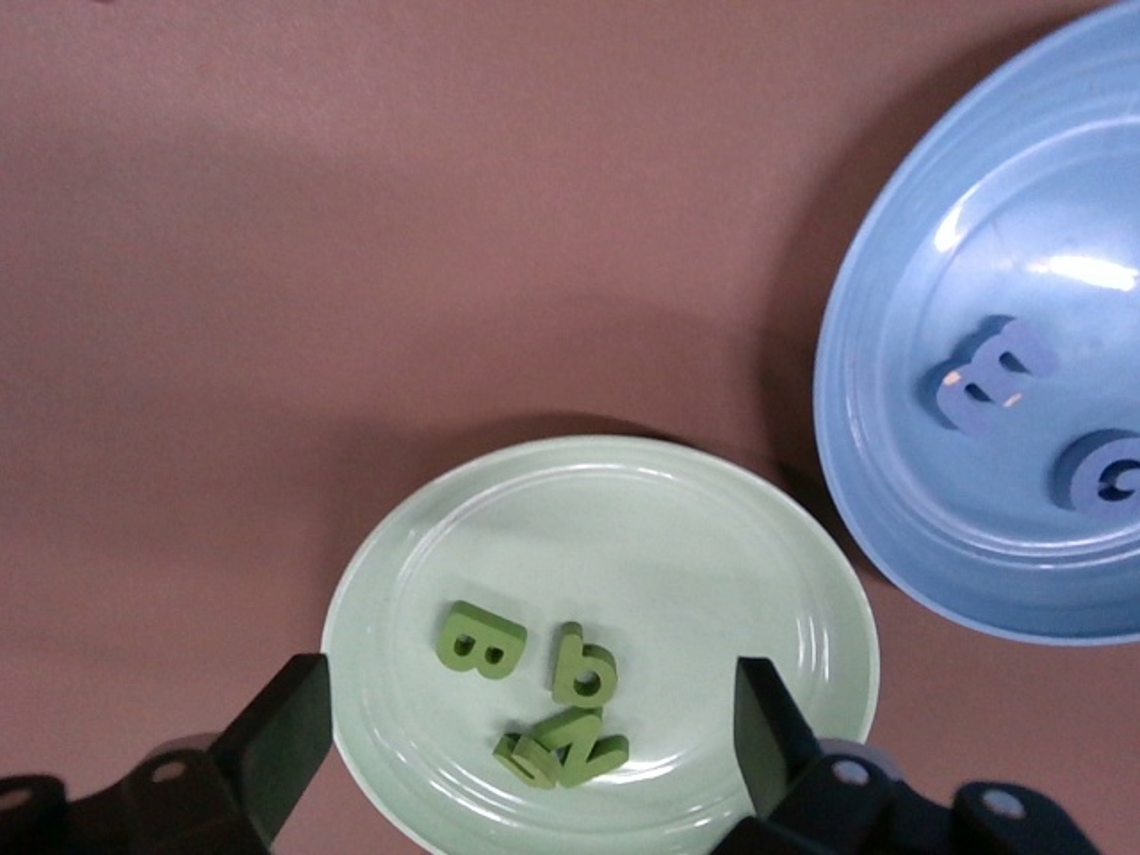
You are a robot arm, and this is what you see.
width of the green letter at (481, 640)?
0.030 m
